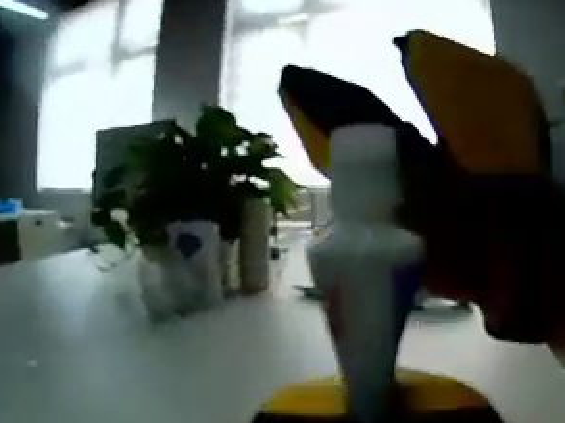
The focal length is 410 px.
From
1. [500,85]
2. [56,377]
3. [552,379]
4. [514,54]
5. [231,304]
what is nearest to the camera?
[500,85]

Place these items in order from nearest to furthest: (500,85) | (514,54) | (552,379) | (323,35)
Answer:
(500,85) → (552,379) → (514,54) → (323,35)

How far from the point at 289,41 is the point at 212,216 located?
2.070m

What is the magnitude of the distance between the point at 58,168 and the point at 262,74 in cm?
229.9

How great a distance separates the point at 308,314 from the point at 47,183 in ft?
12.677

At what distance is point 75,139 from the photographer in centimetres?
334.5

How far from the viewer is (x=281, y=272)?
91.7 centimetres

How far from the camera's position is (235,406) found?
34.1 cm

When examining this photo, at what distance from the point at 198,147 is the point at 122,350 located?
1.491ft

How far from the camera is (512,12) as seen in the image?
1.880m

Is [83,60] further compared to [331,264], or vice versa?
[83,60]

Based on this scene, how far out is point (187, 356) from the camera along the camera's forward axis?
45.5cm

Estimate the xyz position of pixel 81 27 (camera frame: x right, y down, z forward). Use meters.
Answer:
(-2.081, -1.709, 3.319)

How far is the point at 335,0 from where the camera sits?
2352 mm

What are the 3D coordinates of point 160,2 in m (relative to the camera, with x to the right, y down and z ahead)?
(-1.082, -1.644, 2.877)

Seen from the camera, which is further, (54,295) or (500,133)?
(54,295)

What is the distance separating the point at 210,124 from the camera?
2.578 ft

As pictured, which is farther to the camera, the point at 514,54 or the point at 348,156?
the point at 514,54

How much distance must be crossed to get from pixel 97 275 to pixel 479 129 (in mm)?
934

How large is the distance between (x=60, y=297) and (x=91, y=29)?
348.1 cm

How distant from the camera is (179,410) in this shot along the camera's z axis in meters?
0.330

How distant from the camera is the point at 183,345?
1.605 feet

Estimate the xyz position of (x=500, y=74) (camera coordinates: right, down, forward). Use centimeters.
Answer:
(5.1, -3.4, 8.2)
